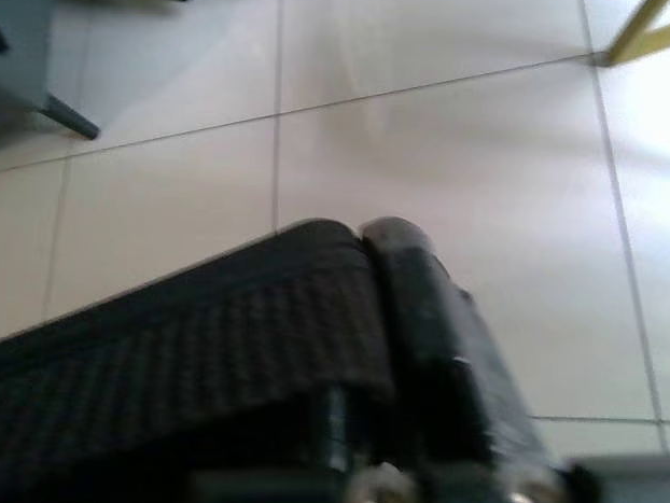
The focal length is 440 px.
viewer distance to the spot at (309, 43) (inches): 30.5
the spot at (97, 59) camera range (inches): 34.7
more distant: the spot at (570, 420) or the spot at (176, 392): spot at (570, 420)
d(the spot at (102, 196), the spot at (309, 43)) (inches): 18.9
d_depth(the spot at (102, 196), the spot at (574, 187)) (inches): 8.5
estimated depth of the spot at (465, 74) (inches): 26.8
